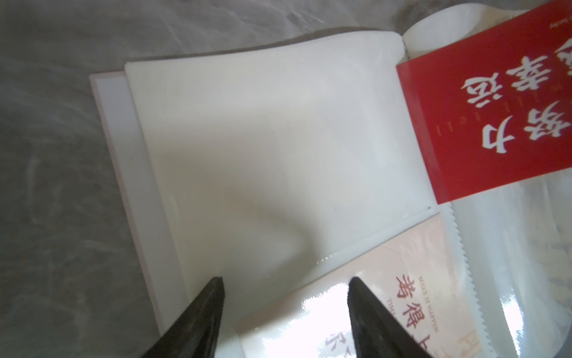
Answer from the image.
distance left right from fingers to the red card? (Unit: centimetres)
Roughly 12.7cm right.
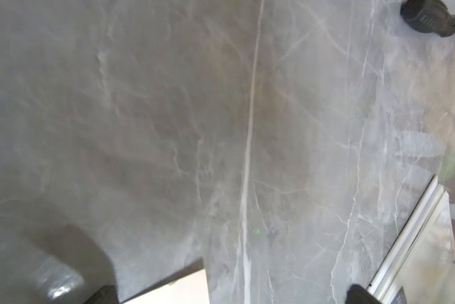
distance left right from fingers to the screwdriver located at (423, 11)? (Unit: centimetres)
Roughly 13.4cm right.
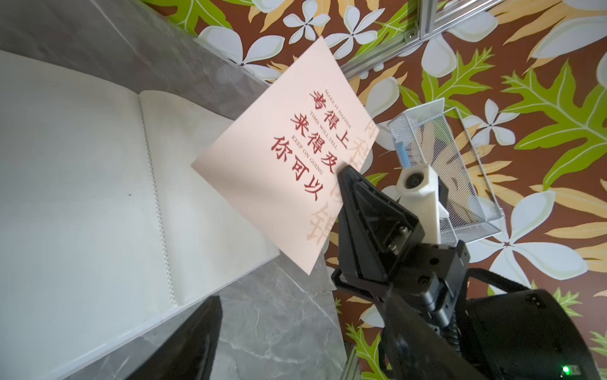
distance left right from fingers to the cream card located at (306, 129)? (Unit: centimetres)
Roughly 0.3cm right.
